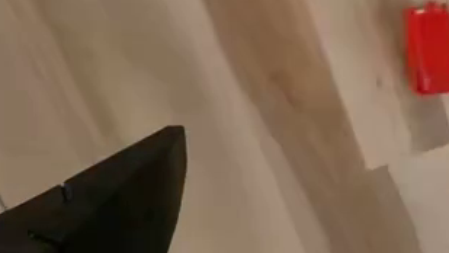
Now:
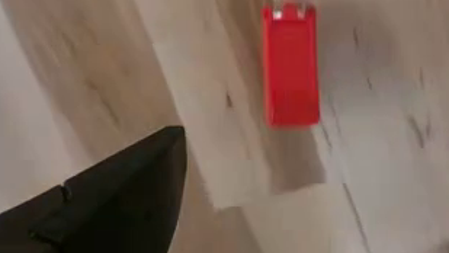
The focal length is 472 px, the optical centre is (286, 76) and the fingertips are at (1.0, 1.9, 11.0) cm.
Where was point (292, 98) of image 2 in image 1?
[434, 73]
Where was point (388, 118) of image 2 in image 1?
out of view
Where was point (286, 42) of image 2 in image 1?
[428, 31]
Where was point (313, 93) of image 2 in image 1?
out of view
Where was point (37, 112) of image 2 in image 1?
[232, 104]
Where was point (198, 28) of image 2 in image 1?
[355, 27]
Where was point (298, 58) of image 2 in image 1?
[442, 42]
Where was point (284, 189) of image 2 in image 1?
[421, 149]
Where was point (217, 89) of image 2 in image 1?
[369, 73]
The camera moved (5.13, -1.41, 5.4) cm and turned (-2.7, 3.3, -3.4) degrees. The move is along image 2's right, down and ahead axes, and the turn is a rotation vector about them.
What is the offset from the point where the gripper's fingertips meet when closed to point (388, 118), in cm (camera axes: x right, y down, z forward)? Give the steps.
In image 1: out of view, so can't triangulate
Depth by eye ~ 17.2 cm
Right of the camera = (x - centre x) * depth / focal length = (388 - 286) * 17.2 / 472 = 3.7 cm
Down from the camera = (y - centre y) * depth / focal length = (118 - 76) * 17.2 / 472 = 1.5 cm
From the fingertips = (right, down, depth) - fingertips = (3.7, 1.5, 17.2) - (1.0, 1.9, 11.0) = (2.7, -0.4, 6.2) cm
Would closing now pinch that exact spot? no
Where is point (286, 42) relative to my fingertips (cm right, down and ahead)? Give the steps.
In image 1: (428, 31)
Lens distortion: small
With the camera's turn undone = (428, 31) rotated by (2.7, -3.3, 3.4) degrees = (403, 17)
Disparity in x = 403 - 286 = 117 px
Pixels from centre = 403 - 286 = 117 px
Depth = (focal length * move right - pixels from centre * move ahead) / disparity = (472 * 5.13 - 117 * 5.4) / 117 = (2421.36 - 631.8) / 117 = 1789.56 / 117 = 15.3 cm
Right of the camera = (x - centre x) * depth / focal length = (286 - 286) * 15.3 / 472 = 0.0 cm
Down from the camera = (y - centre y) * depth / focal length = (42 - 76) * 15.3 / 472 = -1.1 cm
From the fingertips = (right, down, depth) - fingertips = (0.0, -1.1, 15.3) - (1.0, 1.9, 11.0) = (-1.0, -3.0, 4.3) cm
Would closing now pinch that exact spot? no
